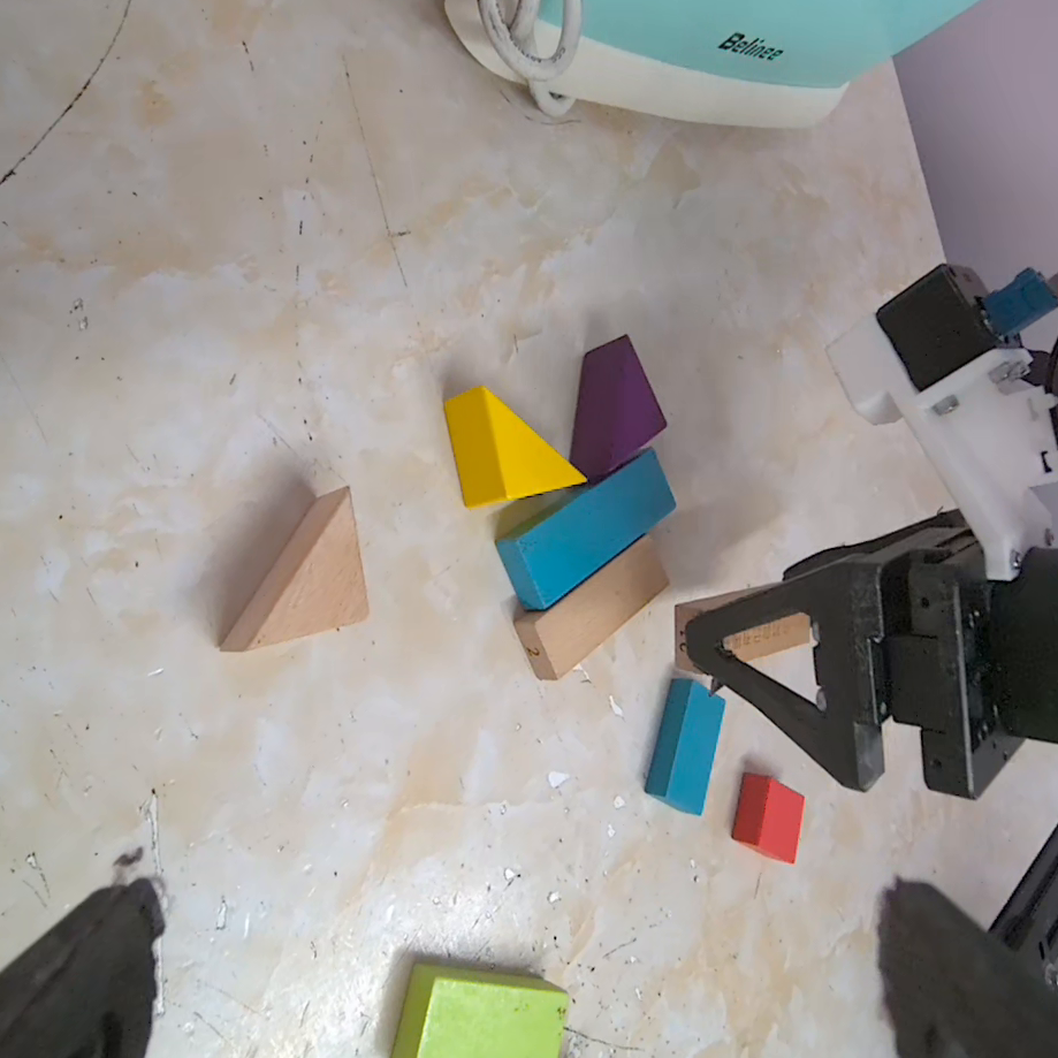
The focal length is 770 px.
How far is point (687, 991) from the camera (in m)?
0.338
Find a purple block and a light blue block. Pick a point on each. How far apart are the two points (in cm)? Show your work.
Purple block: pixel (622, 416), depth ≈ 32.6 cm
Light blue block: pixel (560, 545), depth ≈ 31.0 cm
Offset in the image plane ≈ 5.7 cm
Depth offset = 32.6 - 31.0 = 1.6 cm
Straight-line distance = √(offset in the image plane² + depth offset²) = √(5.7² + 1.6²) = 5.9 cm
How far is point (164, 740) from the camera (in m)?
0.232
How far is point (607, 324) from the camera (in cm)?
36.7
